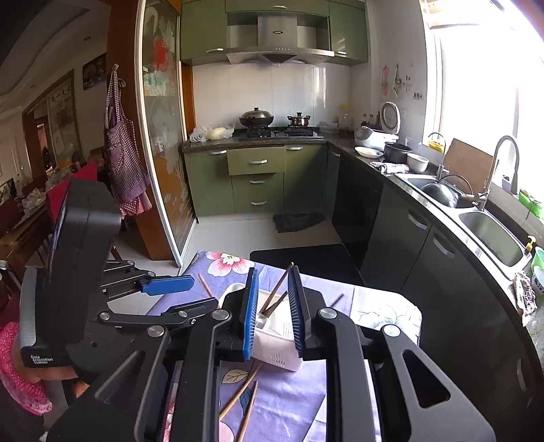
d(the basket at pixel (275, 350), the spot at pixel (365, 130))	1.6 m.
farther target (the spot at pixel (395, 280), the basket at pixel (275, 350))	The spot at pixel (395, 280).
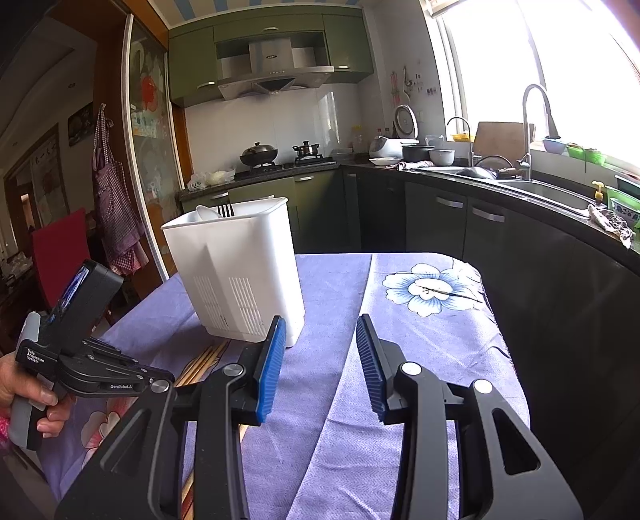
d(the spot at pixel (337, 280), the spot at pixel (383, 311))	0.1 m.
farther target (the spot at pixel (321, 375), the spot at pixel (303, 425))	The spot at pixel (321, 375).
